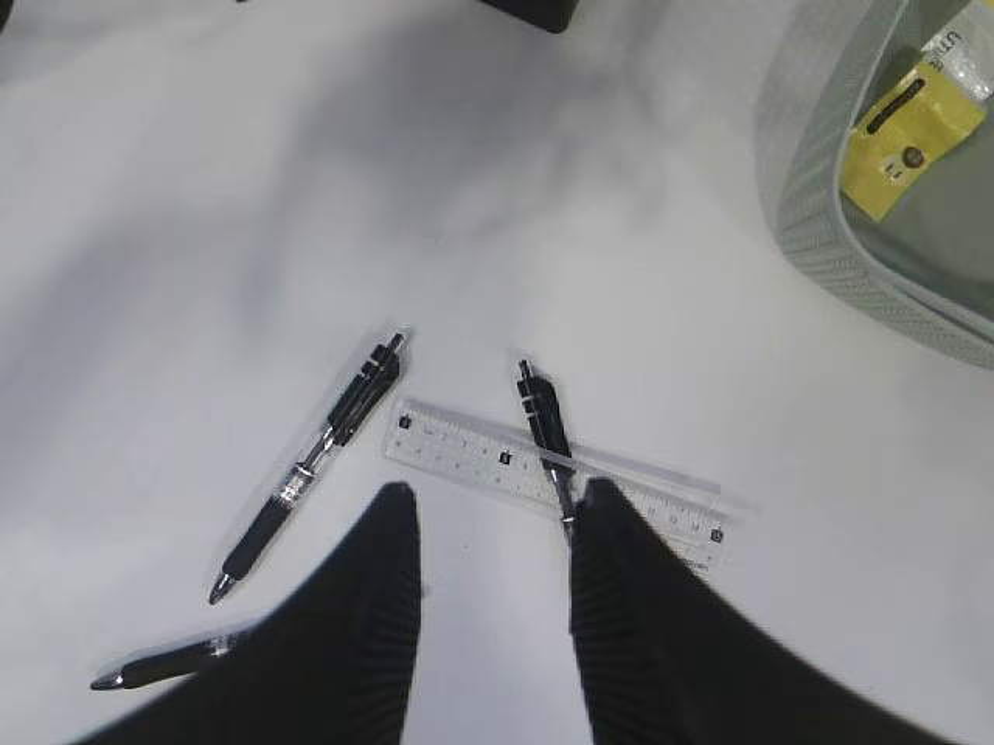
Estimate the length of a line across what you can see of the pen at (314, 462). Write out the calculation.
Physical size ≈ 14.6 cm
Opposite edges: (214, 604), (402, 340)
Size in pixels = √((402 − 214)² + (604 − 340)²) = 324 px
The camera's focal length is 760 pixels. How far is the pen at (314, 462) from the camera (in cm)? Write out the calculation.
Distance = focal length × physical size / size in pixels = 760 × 14.6 / 324 = 34.2 cm
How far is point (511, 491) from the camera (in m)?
0.35
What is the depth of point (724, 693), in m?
0.07
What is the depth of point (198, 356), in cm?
35.7
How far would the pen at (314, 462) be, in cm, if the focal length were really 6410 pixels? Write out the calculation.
Distance = focal length × physical size / size in pixels = 6410 × 14.6 / 324 = 288.8 cm
